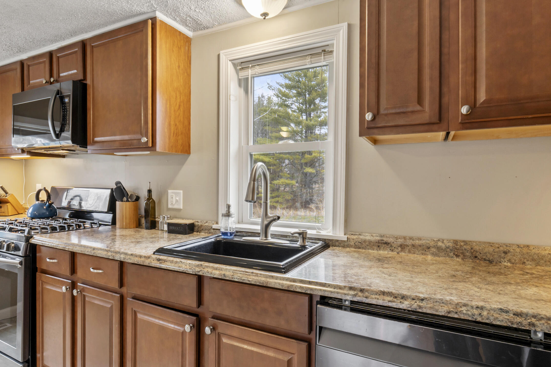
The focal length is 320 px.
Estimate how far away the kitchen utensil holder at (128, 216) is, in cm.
224.5
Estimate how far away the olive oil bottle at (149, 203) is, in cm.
218.2
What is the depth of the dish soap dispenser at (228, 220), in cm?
184.0
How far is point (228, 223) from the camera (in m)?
1.80
